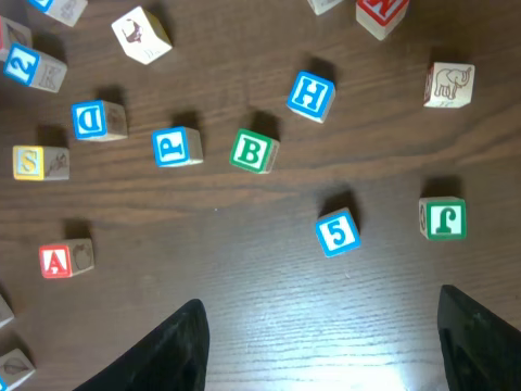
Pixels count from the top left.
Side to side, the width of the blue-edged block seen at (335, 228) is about three centimetres.
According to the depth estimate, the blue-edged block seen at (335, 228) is twenty-eight centimetres from the camera.
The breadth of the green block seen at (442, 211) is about three centimetres.
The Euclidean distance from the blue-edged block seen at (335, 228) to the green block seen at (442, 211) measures eight centimetres.
